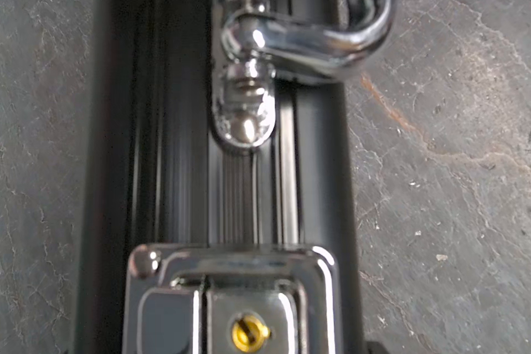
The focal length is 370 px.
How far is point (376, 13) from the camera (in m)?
0.08
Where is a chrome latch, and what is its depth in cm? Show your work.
Pixel: (230, 314)
Opposite edges: (124, 323), (337, 328)
Apparent size = √((337 − 124)² + (328 − 323)²) = 213 px
Actual size ≈ 3.8 cm
Depth = focal length × actual size ÷ apparent size = 370 × 3.8 ÷ 213 = 6.6 cm
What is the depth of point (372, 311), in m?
0.25
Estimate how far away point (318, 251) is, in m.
0.07
